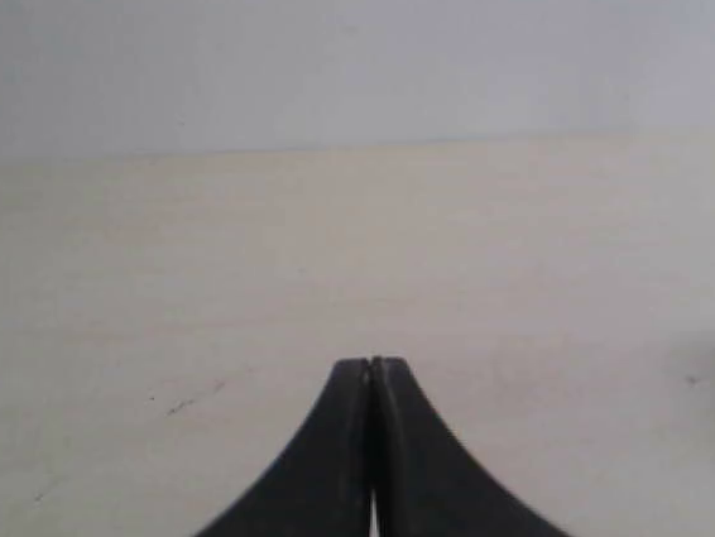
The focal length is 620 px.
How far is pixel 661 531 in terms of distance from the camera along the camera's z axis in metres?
0.309

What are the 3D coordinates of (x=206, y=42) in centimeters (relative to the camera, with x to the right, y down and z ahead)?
(-14.7, -22.0, 60.1)

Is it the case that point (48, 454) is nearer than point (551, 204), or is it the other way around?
point (48, 454)

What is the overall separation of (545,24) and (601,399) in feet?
1.422

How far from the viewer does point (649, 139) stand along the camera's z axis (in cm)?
73.5

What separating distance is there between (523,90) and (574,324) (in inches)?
13.65

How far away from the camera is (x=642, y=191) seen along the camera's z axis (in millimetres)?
619

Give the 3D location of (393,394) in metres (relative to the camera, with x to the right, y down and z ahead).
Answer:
(0.006, 0.020, 0.100)

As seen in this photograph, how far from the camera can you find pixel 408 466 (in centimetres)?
8.0

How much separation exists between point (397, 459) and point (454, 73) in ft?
2.079

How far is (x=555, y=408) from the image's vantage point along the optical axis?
37.3 cm

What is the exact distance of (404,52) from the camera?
0.640 meters

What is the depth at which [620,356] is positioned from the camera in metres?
0.413

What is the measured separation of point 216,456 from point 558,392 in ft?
0.670

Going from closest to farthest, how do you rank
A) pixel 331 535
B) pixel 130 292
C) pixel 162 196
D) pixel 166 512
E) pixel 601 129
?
pixel 331 535
pixel 166 512
pixel 130 292
pixel 162 196
pixel 601 129

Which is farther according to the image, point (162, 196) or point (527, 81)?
point (527, 81)

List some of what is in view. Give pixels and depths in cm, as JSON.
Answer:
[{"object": "wall", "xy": [366, 53], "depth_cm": 63.4}]

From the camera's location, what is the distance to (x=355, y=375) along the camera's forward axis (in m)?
0.107
